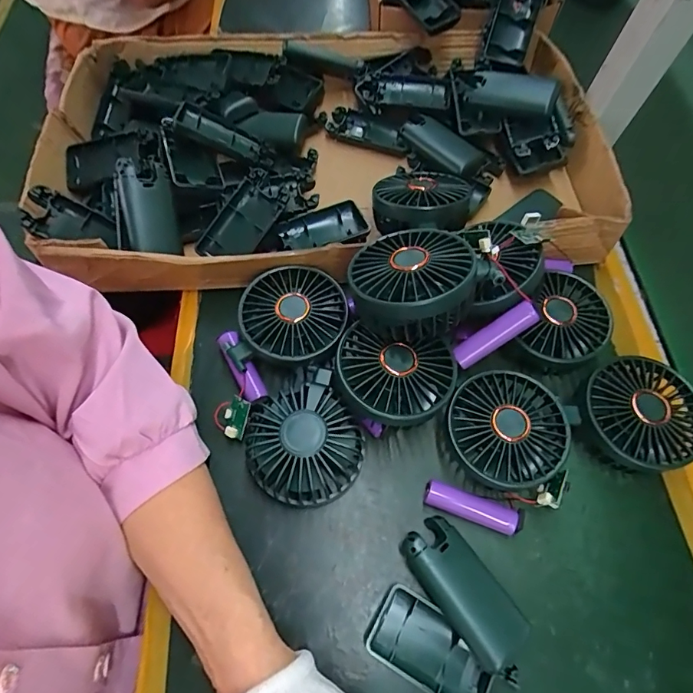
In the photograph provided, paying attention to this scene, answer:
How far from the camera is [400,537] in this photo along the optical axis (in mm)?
326

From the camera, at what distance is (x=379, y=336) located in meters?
0.32

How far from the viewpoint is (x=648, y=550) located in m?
0.32

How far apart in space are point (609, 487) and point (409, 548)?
16.6 cm

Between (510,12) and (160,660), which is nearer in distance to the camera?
(160,660)

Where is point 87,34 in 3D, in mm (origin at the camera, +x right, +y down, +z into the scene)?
(-403, -485, 704)

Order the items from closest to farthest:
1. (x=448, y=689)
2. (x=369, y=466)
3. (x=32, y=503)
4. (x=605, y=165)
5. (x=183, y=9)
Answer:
(x=32, y=503) < (x=448, y=689) < (x=369, y=466) < (x=605, y=165) < (x=183, y=9)

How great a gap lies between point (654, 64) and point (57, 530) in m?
0.53

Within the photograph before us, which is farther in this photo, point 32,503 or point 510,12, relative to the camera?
point 510,12

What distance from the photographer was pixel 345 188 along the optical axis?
517 mm

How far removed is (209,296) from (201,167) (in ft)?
0.40

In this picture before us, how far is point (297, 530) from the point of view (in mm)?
326

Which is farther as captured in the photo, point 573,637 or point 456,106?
point 456,106

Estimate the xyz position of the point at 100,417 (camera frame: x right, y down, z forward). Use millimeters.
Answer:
(-149, 43, 271)

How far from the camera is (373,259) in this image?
31.6 cm

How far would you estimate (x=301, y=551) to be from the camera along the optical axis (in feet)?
1.05

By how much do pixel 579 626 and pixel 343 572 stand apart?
0.547 ft

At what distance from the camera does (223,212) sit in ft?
1.31

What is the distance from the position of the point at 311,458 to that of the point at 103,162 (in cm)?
35.9

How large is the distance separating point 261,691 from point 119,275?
1.058 feet

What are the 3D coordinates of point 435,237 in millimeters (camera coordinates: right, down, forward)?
(66, -80, 325)

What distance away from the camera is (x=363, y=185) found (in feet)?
1.67

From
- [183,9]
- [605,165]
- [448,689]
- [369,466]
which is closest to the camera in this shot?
[448,689]
